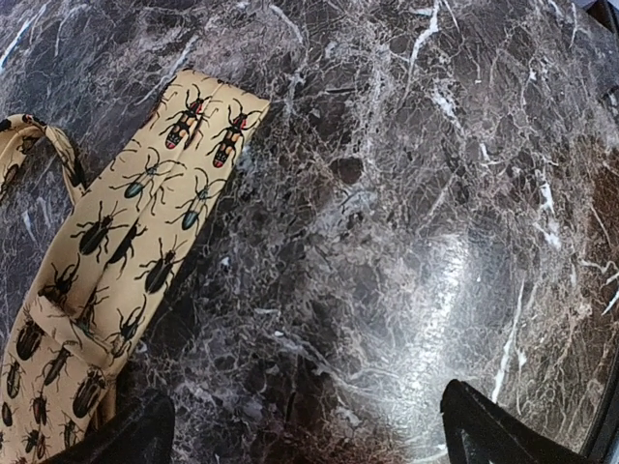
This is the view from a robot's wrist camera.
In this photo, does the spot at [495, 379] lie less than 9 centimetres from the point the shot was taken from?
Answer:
No.
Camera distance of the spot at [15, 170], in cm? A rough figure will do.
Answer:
~17 centimetres.
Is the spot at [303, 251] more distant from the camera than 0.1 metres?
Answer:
Yes.
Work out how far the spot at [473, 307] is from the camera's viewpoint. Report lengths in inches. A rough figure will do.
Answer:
~6 inches.
